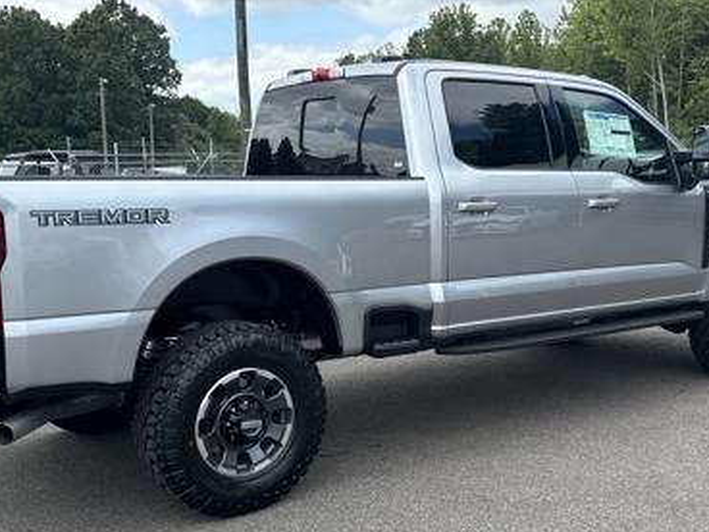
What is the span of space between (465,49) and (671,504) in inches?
2183

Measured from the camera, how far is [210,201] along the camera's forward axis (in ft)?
12.7

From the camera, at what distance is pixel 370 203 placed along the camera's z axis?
436cm

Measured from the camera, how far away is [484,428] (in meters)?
5.28

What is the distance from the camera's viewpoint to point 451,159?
4.73m

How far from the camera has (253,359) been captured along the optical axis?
3.95 meters

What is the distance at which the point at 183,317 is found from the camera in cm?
441

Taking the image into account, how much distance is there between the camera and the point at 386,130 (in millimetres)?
4857

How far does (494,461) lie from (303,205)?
1719 millimetres

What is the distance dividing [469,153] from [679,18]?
4988 cm

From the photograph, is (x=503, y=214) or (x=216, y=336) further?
(x=503, y=214)

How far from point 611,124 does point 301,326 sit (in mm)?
2467

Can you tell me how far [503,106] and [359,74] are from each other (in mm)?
843

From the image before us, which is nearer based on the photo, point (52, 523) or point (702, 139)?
point (52, 523)

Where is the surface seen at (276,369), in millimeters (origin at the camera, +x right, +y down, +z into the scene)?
(-350, 464, 4025)

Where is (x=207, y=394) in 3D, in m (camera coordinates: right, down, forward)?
(-0.63, 0.55, 3.83)

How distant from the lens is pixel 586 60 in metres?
57.5

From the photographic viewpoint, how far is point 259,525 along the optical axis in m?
3.92

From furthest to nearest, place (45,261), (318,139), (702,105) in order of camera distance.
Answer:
(702,105) → (318,139) → (45,261)

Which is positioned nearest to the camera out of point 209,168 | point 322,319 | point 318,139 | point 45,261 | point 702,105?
point 45,261

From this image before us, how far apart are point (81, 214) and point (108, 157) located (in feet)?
84.6

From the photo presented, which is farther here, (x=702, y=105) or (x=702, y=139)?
(x=702, y=105)

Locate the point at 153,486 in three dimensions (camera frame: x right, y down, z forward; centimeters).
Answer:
(-100, 110, 446)
